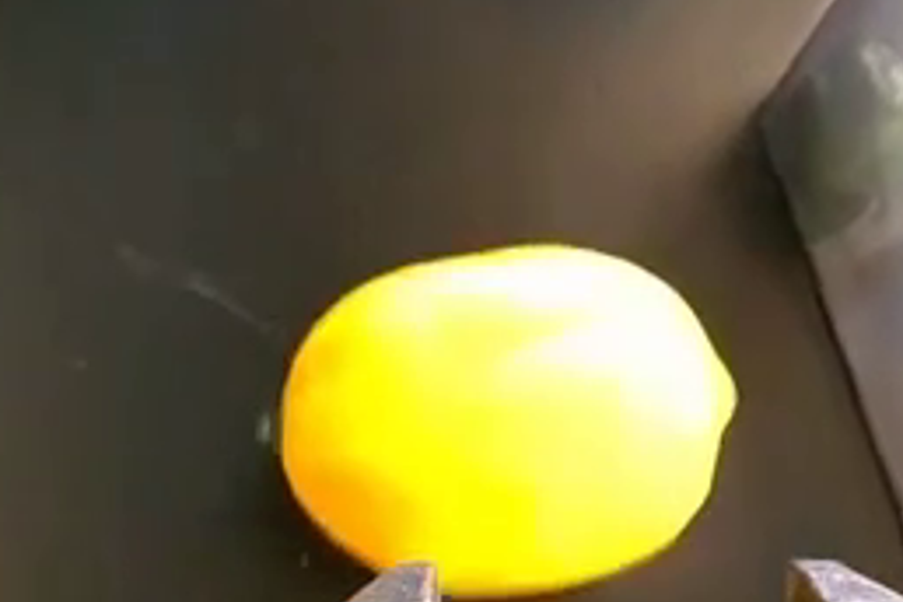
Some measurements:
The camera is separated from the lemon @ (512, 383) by sixteen centimetres.
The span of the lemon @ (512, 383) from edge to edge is seven centimetres.
